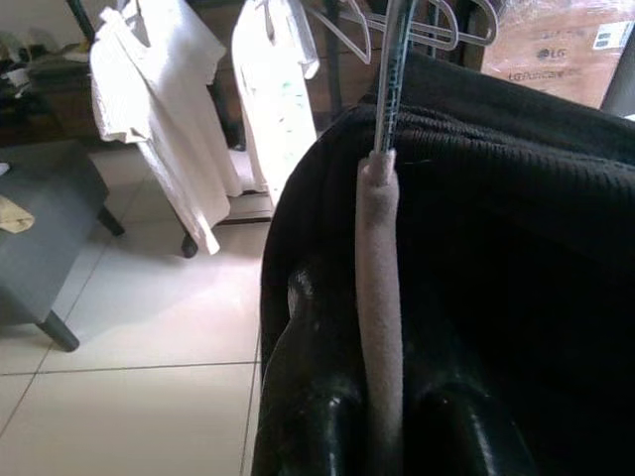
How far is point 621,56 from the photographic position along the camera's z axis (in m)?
1.103

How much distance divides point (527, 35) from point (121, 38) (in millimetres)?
1036

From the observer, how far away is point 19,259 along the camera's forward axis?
83.0 centimetres

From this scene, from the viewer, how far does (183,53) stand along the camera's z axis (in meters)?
0.908

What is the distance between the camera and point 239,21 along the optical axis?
2.186 ft

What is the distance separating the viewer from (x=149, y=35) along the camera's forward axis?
2.604ft

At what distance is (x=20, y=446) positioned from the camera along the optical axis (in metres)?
0.840

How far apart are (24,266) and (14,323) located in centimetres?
13.9

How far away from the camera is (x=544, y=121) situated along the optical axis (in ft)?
0.297

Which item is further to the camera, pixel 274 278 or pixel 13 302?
pixel 13 302

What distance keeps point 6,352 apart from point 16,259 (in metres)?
0.353

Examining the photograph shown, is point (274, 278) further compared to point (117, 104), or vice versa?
point (117, 104)

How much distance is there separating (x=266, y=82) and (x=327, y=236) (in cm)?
74.1

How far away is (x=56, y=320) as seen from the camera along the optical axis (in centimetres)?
93.8

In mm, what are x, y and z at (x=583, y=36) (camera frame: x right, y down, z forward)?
(748, -581, 1071)

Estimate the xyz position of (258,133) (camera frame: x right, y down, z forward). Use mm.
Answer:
(-110, -205, 735)

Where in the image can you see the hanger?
(379, 297)
